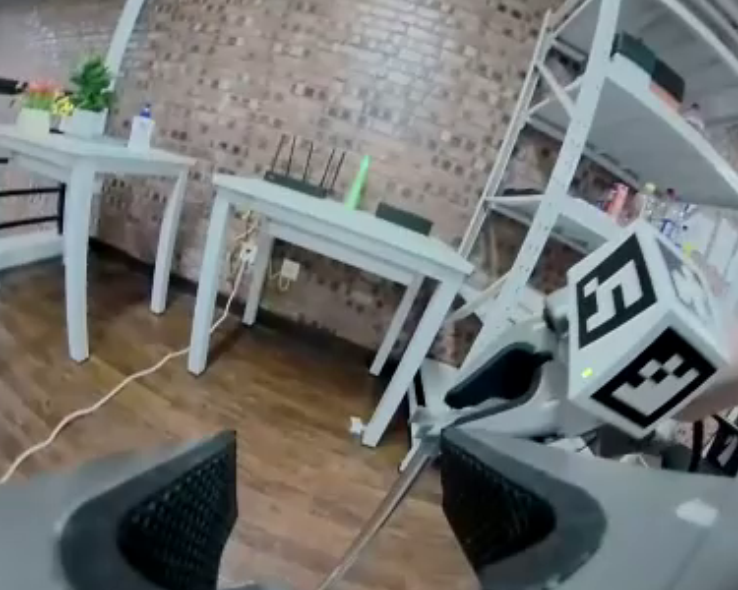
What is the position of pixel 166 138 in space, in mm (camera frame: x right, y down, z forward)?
(-1119, -884, 1323)

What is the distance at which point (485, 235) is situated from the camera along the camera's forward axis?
1.377 meters

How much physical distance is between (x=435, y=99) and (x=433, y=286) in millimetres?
891

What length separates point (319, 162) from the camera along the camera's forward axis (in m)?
1.326

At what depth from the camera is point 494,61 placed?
1.129 m

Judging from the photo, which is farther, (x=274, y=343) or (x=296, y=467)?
(x=274, y=343)

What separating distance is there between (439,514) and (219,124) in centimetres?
197.0

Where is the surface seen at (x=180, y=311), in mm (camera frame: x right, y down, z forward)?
(-998, 92, 1391)

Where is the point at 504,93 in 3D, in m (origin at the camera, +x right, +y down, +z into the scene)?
(0.647, -0.931, 1.172)

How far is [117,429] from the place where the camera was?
0.681 metres

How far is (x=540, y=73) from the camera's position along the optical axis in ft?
3.602

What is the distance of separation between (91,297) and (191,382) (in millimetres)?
798

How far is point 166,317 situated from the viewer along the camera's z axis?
129.7cm

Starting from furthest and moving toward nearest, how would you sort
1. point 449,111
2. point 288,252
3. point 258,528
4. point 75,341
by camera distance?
point 288,252, point 449,111, point 75,341, point 258,528

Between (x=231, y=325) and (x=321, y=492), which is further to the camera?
(x=231, y=325)

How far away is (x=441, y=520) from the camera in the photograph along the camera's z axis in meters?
0.858

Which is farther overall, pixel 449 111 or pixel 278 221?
pixel 449 111

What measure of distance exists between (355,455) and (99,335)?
117.3cm

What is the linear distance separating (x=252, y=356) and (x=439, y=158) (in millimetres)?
1274

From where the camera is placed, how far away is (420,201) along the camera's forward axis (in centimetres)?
135.2

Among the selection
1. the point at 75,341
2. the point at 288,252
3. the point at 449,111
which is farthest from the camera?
the point at 288,252

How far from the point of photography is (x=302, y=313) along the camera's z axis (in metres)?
1.562

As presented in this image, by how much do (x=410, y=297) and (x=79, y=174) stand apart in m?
1.357
